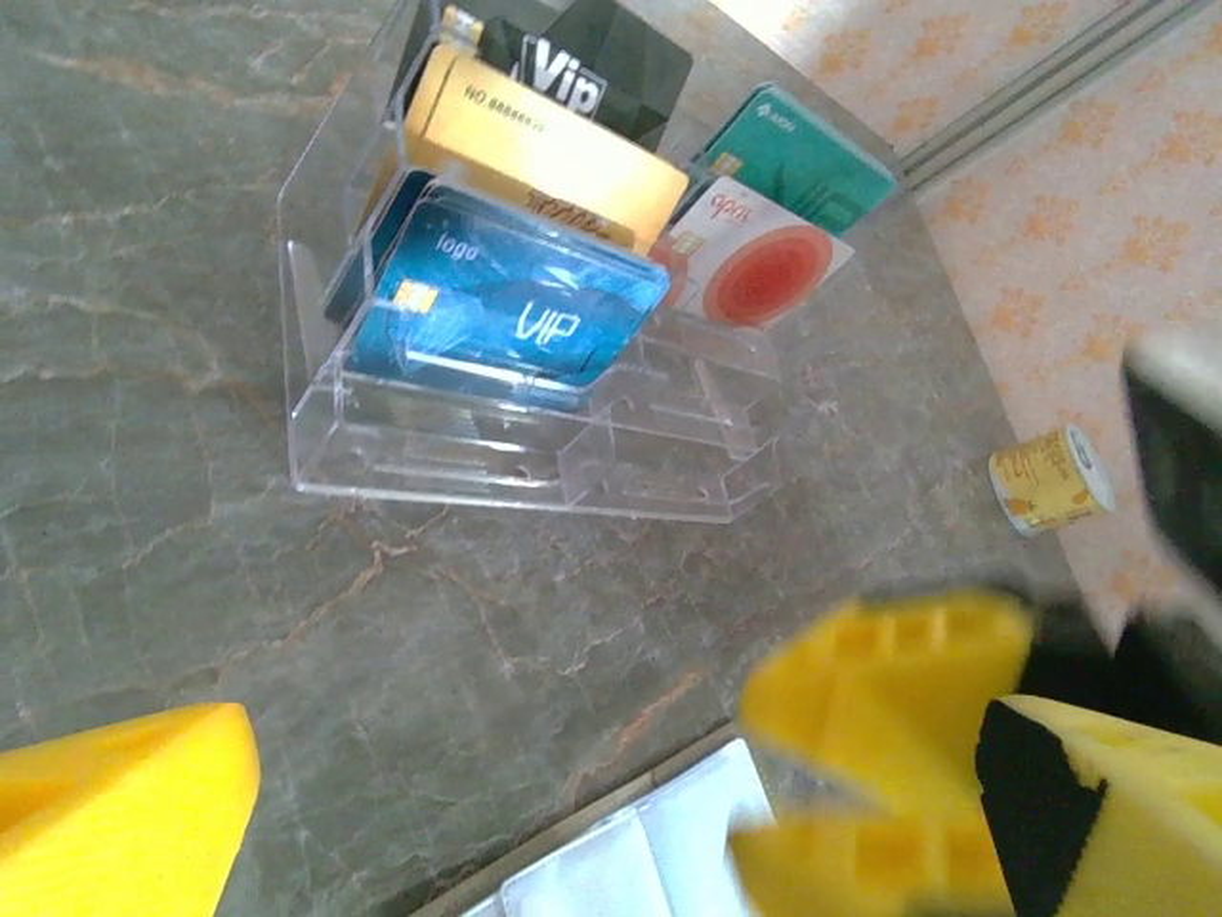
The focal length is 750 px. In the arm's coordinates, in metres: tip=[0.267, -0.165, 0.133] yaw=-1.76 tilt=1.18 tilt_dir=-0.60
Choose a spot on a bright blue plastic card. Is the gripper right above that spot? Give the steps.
Bright blue plastic card: at (506, 316)
Where the gripper would land: (249, 823)
Offset right in the picture ≈ 0.021 m
Offset up in the picture ≈ 0.129 m
Picture right, in the arm's axes = (cos(yaw), sin(yaw)) = (cos(-1.76), sin(-1.76)) = (-0.188, -0.982)
Picture up, in the arm's axes = (-sin(yaw), cos(yaw)) = (0.982, -0.188)
Move = offset right × picture right + offset up × picture up = 0.021 × (-0.188, -0.982) + 0.129 × (0.982, -0.188) = (0.123, -0.045) m
Target = tip + move = (0.267, -0.165) + (0.123, -0.045) = (0.390, -0.210) m
Distance to move = √(0.123² + (-0.045)²) = 0.131 m
Lined up (within 0.02 m)? 0.131 ≥ 0.02, so no
